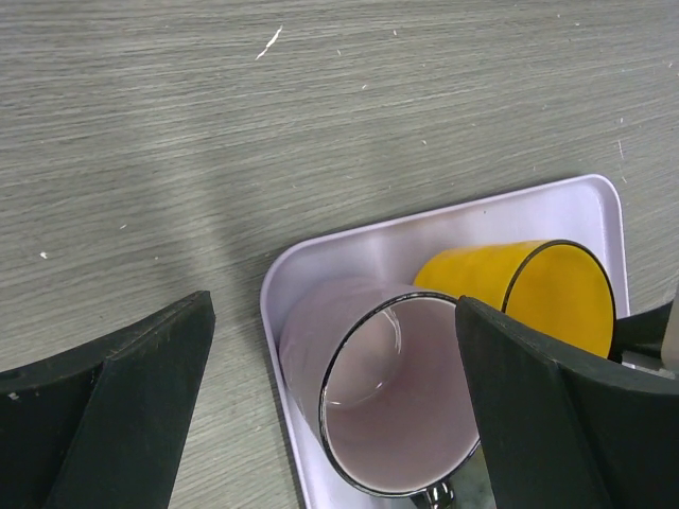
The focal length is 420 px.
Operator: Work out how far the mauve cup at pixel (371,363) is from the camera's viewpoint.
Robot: roughly 25.7 centimeters
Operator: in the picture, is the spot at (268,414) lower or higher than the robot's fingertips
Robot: lower
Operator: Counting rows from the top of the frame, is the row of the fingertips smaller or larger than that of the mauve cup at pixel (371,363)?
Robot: smaller
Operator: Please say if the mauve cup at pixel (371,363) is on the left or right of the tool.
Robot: right
